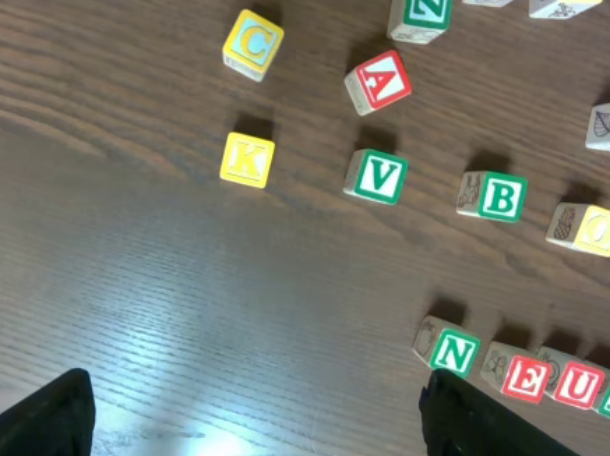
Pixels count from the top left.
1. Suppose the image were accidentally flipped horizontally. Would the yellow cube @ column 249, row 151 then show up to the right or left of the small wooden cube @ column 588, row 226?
Right.
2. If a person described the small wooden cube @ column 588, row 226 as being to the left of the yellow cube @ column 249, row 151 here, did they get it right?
No.
